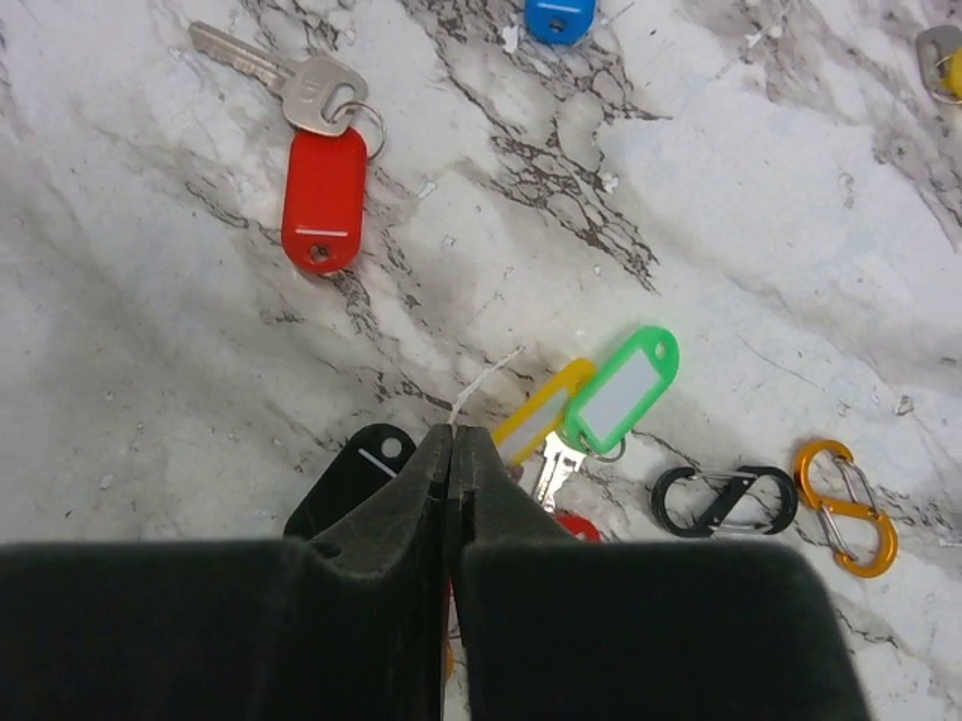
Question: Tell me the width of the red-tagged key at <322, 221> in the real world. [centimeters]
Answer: 2.1 cm

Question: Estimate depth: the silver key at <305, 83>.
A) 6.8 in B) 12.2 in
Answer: A

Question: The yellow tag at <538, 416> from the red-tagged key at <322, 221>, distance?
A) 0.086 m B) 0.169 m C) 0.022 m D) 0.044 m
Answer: A

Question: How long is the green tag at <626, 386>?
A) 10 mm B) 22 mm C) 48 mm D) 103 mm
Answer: C

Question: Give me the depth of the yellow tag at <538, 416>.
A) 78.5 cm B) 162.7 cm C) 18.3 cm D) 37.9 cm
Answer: C

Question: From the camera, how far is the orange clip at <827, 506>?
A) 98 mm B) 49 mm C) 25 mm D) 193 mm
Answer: D

